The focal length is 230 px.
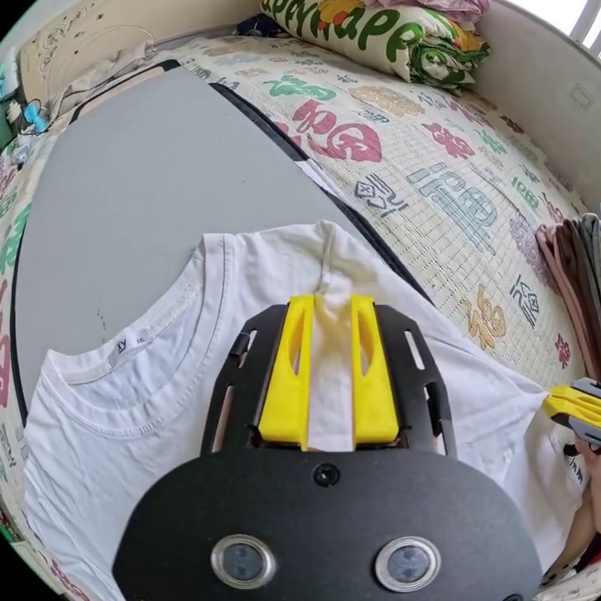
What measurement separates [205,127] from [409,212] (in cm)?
40.0

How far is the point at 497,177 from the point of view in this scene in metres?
0.407

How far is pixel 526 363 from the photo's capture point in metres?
0.238

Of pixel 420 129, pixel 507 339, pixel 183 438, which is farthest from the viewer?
pixel 420 129

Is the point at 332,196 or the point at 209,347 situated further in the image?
the point at 332,196

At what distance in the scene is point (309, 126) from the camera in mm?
388

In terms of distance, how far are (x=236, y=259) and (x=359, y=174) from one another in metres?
0.245

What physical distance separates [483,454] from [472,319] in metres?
0.178

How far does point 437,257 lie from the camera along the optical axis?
11.36 inches

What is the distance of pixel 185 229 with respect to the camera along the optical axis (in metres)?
0.266

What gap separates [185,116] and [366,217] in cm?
44.3

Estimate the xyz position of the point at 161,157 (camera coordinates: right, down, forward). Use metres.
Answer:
(-0.246, -0.238, 0.317)

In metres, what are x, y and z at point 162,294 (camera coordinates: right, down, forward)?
(-0.154, -0.006, 0.236)

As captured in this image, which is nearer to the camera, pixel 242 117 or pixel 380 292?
pixel 380 292

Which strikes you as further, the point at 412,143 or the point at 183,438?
the point at 412,143

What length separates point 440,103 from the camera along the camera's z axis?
578 mm

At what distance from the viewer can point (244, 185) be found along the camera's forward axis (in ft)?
0.960

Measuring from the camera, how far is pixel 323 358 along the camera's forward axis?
21.8cm

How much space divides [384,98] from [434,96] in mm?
362

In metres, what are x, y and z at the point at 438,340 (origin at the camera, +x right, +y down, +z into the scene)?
(0.150, 0.045, 0.223)

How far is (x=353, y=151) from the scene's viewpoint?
361mm

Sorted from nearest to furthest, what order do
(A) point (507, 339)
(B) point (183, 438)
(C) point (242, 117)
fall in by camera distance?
(B) point (183, 438)
(A) point (507, 339)
(C) point (242, 117)

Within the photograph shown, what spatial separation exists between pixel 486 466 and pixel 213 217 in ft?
1.490
